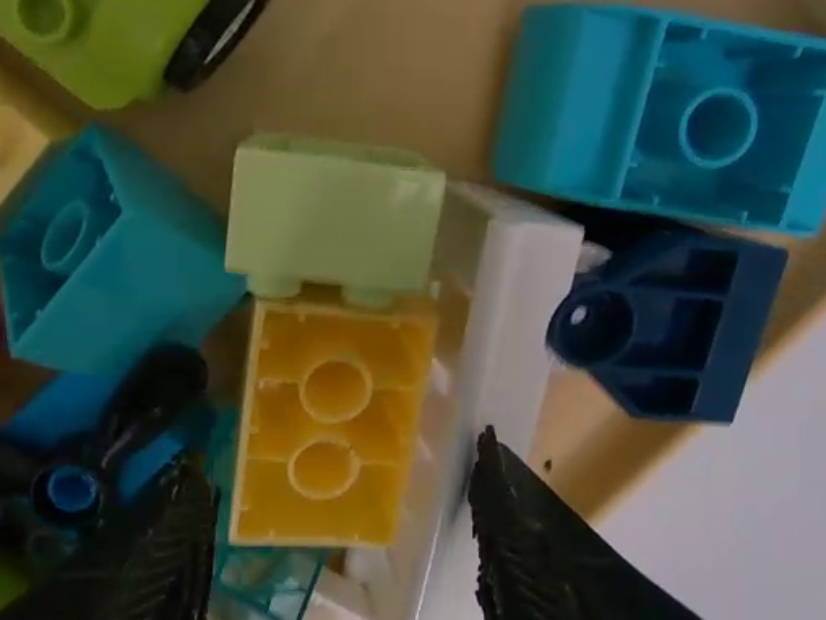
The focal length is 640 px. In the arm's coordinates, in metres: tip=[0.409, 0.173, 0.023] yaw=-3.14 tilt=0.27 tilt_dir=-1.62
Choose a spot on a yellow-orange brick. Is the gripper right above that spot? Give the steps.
Yellow-orange brick: pixel (326, 466)
Going straight down, the gripper lands at: (330, 447)
Offset right in the picture ≈ -0.001 m
Offset up in the picture ≈ -0.004 m
Picture right, in the arm's axes = (cos(yaw), sin(yaw)) = (cos(-3.14), sin(-3.14)) = (-1.000, -0.002)
Picture up, in the arm's axes = (-sin(yaw), cos(yaw)) = (0.002, -1.000)
Move = offset right × picture right + offset up × picture up = -0.001 × (-1.000, -0.002) + (-0.004) × (0.002, -1.000) = (0.001, 0.004) m
New position = tip + move = (0.409, 0.173) + (0.001, 0.004) = (0.410, 0.177) m
Distance to move = √(0.001² + 0.004²) = 0.004 m
Lined up (within 0.02 m)? 0.004 < 0.02, so yes
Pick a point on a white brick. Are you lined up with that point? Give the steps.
White brick: pixel (526, 328)
Going straight down, the gripper lands at: (330, 447)
Offset right in the picture ≈ 0.029 m
Offset up in the picture ≈ 0.022 m
Picture right, in the arm's axes = (cos(yaw), sin(yaw)) = (cos(-3.14), sin(-3.14)) = (-1.000, -0.002)
Picture up, in the arm's axes = (-sin(yaw), cos(yaw)) = (0.002, -1.000)
Move = offset right × picture right + offset up × picture up = 0.029 × (-1.000, -0.002) + 0.022 × (0.002, -1.000) = (-0.029, -0.022) m
New position = tip + move = (0.409, 0.173) + (-0.029, -0.022) = (0.380, 0.151) m
Distance to move = √((-0.029)² + (-0.022)²) = 0.036 m
Lined up (within 0.02 m)? 0.036 ≥ 0.02, so no
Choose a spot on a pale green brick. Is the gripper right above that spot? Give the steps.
Pale green brick: pixel (336, 219)
Going straight down, the gripper lands at: (330, 447)
Offset right in the picture ≈ 0.000 m
Offset up in the picture ≈ 0.039 m
Picture right, in the arm's axes = (cos(yaw), sin(yaw)) = (cos(-3.14), sin(-3.14)) = (-1.000, -0.002)
Picture up, in the arm's axes = (-sin(yaw), cos(yaw)) = (0.002, -1.000)
Move = offset right × picture right + offset up × picture up = 0.000 × (-1.000, -0.002) + 0.039 × (0.002, -1.000) = (0.000, -0.039) m
New position = tip + move = (0.409, 0.173) + (0.000, -0.039) = (0.409, 0.134) m
Distance to move = √(0.000² + (-0.039)²) = 0.039 m
Lined up (within 0.02 m)? 0.039 ≥ 0.02, so no
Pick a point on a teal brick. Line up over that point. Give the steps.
Teal brick: pixel (671, 116)
Going straight down, the gripper lands at: (330, 447)
Offset right in the picture ≈ 0.060 m
Offset up in the picture ≈ 0.054 m
Picture right, in the arm's axes = (cos(yaw), sin(yaw)) = (cos(-3.14), sin(-3.14)) = (-1.000, -0.002)
Picture up, in the arm's axes = (-sin(yaw), cos(yaw)) = (0.002, -1.000)
Move = offset right × picture right + offset up × picture up = 0.060 × (-1.000, -0.002) + 0.054 × (0.002, -1.000) = (-0.060, -0.054) m
New position = tip + move = (0.409, 0.173) + (-0.060, -0.054) = (0.349, 0.119) m
Distance to move = √((-0.060)² + (-0.054)²) = 0.081 m
Lined up before moving (within 0.02 m)? 0.081 ≥ 0.02, so no
